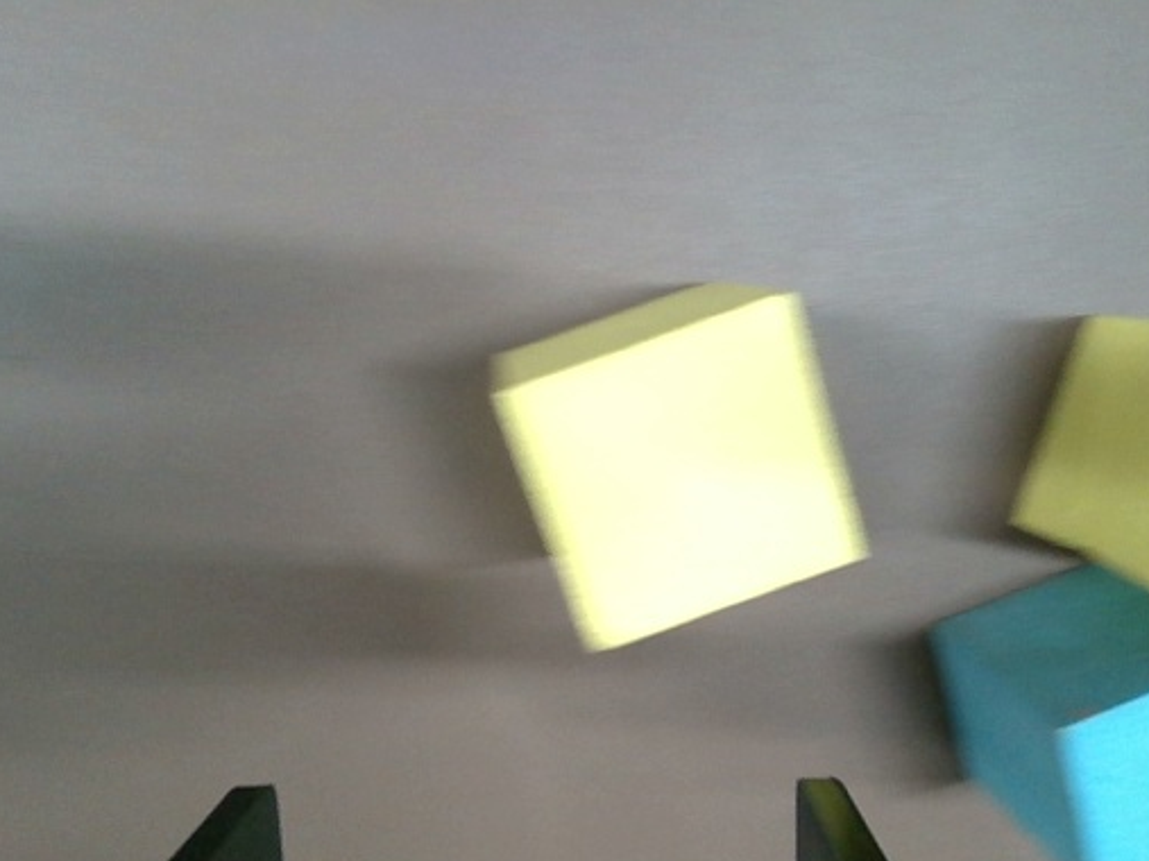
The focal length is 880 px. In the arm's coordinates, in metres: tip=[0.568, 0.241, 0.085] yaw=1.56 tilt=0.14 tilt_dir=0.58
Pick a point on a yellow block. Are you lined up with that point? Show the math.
Yellow block: pixel (683, 461)
Spot straight below the gripper: (532, 611)
Error right in the picture ≈ 0.031 m
Error up in the picture ≈ 0.056 m
Picture right, in the arm's axes = (cos(yaw), sin(yaw)) = (cos(1.56), sin(1.56)) = (0.011, 1.000)
Picture up, in the arm's axes = (-sin(yaw), cos(yaw)) = (-1.000, 0.011)
Move = error right * picture right + error up * picture up = 0.031 * (0.011, 1.000) + 0.056 * (-1.000, 0.011) = (-0.056, 0.032) m
New position = tip + move = (0.568, 0.241) + (-0.056, 0.032) = (0.512, 0.273) m
Distance to move = sqrt((-0.056)^2 + 0.032^2) = 0.064 m
Lined up (within 0.02 m)? 0.064 >= 0.02, so no
